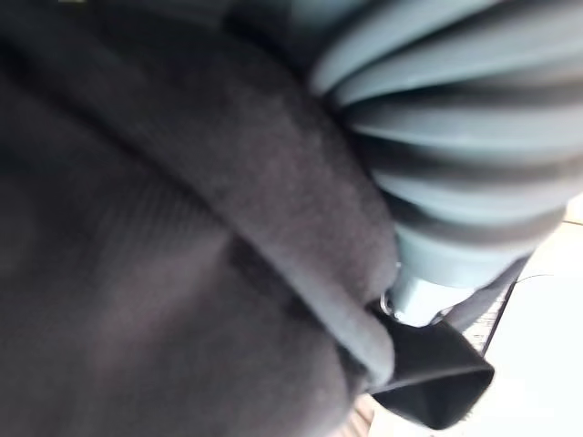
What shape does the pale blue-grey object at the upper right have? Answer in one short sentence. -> It is rounded and tapers to a narrower end near the bottom.
Do you think the surface at column 441, row 248 or the black cloth at column 183, row 274 is closer to the camera? -> black cloth at column 183, row 274
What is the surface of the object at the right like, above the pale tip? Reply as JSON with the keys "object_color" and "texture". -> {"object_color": "blue-grey", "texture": "ribbed"}
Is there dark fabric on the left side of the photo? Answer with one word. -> Yes
From the camera, how far is the ribbed cover at column 455, row 137, in meters? Just the number. -> 0.062
